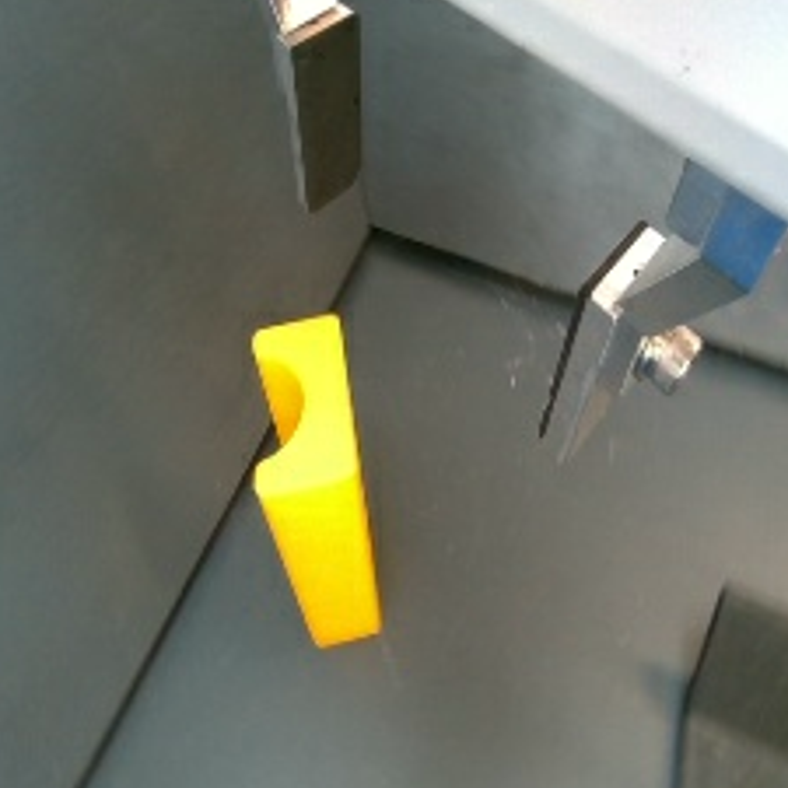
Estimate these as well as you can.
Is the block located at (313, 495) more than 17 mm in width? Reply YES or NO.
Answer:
YES
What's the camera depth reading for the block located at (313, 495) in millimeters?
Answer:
157 mm
